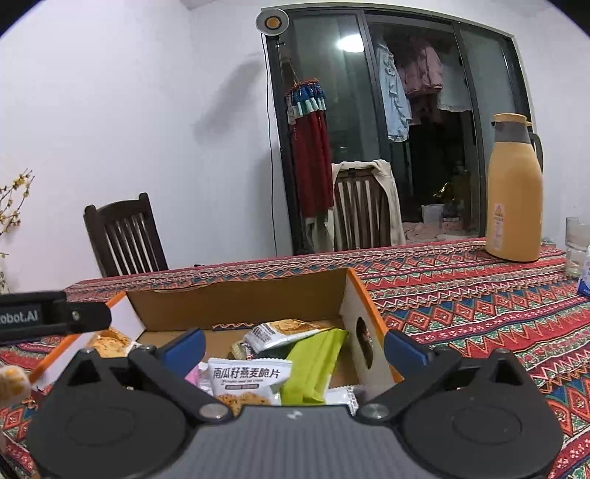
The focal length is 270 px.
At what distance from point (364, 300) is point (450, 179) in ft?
12.62

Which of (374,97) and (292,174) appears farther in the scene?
(374,97)

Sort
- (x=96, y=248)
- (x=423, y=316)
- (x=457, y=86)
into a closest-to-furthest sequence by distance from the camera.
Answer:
(x=423, y=316) → (x=96, y=248) → (x=457, y=86)

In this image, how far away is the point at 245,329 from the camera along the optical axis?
0.35 meters

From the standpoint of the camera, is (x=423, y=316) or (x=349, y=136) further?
(x=349, y=136)

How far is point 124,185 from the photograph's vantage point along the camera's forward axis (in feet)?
3.16

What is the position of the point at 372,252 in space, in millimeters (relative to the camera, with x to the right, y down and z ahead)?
(171, -30, 598)

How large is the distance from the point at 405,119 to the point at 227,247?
6.404ft

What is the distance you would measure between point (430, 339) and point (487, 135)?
2298 millimetres

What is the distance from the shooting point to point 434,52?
1.79 m

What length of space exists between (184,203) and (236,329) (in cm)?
140.3

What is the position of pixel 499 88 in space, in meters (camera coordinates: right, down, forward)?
(1.784, -1.563, 1.509)

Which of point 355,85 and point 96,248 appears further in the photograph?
point 355,85

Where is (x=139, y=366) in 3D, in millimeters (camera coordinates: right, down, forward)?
(-49, 31, 71)

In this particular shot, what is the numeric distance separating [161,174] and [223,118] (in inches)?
27.02

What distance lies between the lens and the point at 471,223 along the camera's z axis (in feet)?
9.90

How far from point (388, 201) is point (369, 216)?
0.15 meters

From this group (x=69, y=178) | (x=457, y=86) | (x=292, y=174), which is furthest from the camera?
(x=457, y=86)

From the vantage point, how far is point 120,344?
22.6 cm

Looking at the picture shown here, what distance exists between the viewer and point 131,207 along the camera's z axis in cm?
98.9

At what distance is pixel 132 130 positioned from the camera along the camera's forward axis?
0.99 metres

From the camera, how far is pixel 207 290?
13.52 inches

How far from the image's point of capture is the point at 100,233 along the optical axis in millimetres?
772
